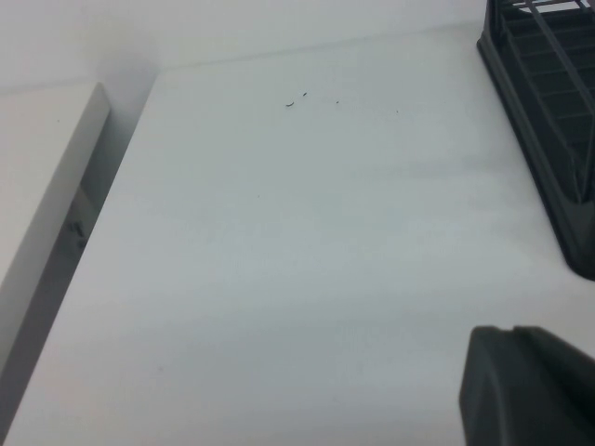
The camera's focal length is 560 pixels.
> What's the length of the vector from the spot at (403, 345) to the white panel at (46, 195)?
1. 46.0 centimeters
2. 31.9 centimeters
2.
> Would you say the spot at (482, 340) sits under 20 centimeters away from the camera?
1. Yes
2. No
1.
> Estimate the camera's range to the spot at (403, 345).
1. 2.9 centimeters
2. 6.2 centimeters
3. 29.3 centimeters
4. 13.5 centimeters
3.
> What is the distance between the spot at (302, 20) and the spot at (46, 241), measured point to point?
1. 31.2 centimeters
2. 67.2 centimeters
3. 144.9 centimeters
1.
